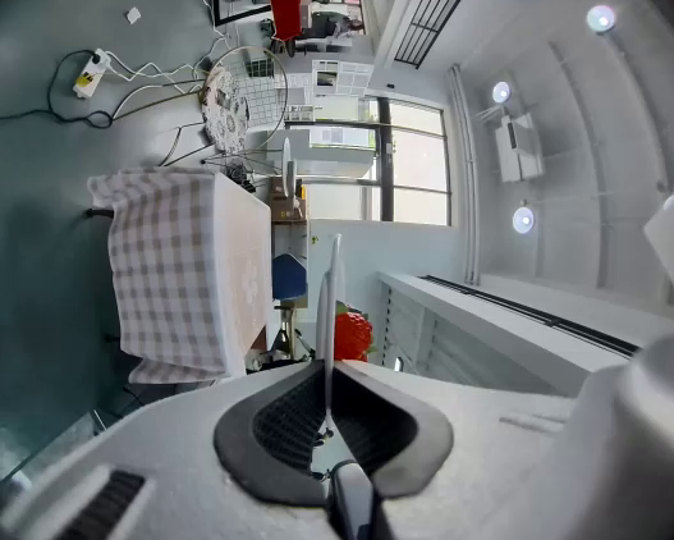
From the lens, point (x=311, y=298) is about 4.2 m away.
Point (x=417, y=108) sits 4.1 m from the camera.
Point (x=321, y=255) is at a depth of 4.1 m.
